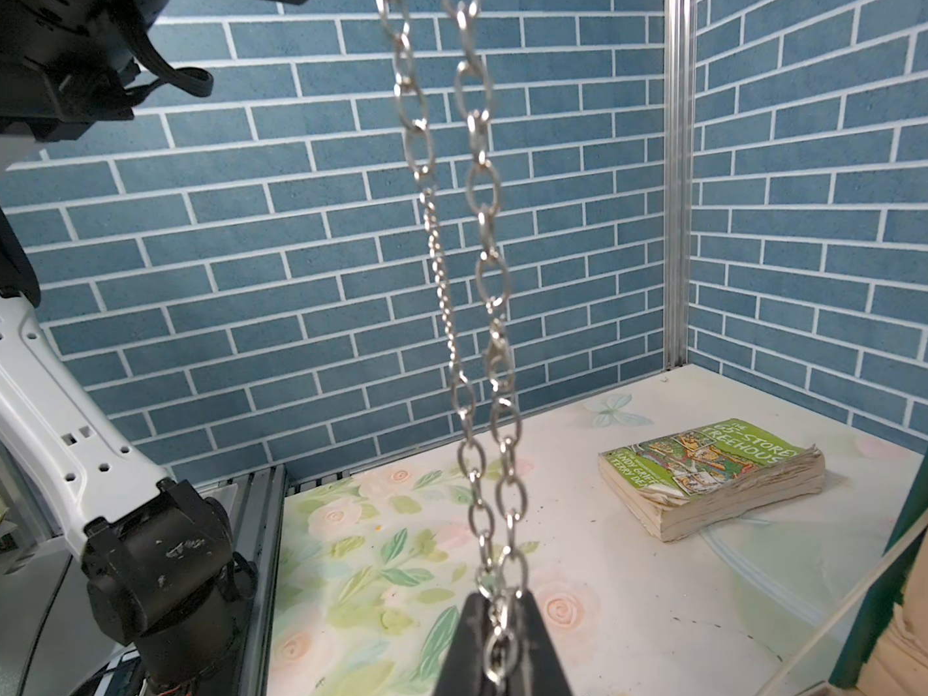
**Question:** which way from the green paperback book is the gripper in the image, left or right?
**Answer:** left

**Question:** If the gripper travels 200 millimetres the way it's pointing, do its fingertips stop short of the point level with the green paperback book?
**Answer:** yes

